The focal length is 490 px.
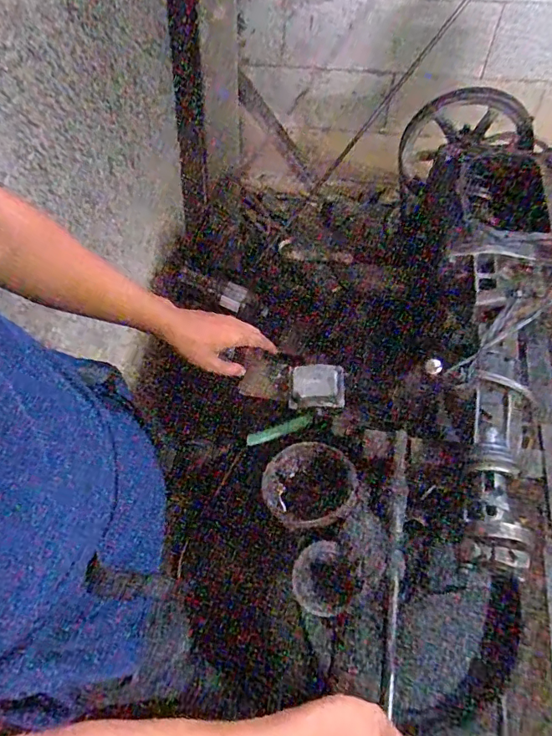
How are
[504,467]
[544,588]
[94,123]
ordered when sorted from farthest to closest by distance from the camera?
[94,123] > [544,588] > [504,467]

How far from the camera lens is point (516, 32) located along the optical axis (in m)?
1.394

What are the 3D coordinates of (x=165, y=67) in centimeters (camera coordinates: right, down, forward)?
(-28.7, -77.9, 128.2)

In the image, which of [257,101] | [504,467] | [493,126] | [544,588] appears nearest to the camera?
[504,467]

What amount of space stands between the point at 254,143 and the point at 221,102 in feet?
0.540

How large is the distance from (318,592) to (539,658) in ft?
0.920

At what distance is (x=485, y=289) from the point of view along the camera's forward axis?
67.6 cm

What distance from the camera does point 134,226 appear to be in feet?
4.267

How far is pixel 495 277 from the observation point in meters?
0.681

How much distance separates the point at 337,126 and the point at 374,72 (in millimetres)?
204

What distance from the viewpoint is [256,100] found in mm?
1608

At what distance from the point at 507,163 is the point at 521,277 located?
0.216 m

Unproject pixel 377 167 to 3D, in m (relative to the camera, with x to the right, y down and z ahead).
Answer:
(0.286, -0.564, 1.392)

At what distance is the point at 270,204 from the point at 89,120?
74.8 cm

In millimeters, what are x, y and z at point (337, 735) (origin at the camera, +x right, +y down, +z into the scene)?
(51, 302, 407)

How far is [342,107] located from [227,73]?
376 mm

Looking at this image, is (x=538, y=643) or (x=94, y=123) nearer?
(x=538, y=643)

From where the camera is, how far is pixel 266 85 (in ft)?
5.203

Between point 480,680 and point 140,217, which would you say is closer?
point 480,680

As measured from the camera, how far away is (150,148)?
1.333m

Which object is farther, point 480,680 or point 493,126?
point 493,126

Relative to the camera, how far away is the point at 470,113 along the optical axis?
2.780ft

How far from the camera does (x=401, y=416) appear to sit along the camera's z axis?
70.0 centimetres
